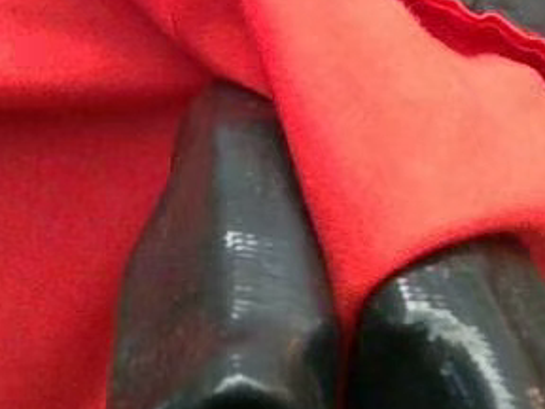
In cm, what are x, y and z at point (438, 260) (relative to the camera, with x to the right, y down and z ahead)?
(1.2, 0.4, 5.9)

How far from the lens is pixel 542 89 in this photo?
0.089 meters

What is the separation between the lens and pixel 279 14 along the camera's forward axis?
6.8 centimetres

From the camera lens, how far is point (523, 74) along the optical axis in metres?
0.088

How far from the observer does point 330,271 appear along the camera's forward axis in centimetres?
5.9

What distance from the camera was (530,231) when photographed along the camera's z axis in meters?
0.066

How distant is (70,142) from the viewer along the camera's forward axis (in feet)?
0.321

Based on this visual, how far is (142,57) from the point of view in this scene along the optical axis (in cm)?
9.1

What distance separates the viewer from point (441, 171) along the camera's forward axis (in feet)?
0.209

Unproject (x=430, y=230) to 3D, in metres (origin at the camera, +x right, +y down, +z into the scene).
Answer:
(0.012, 0.002, 0.060)

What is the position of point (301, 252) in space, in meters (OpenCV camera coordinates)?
(0.002, 0.003, 0.058)

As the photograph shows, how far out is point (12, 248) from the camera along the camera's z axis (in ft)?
0.327
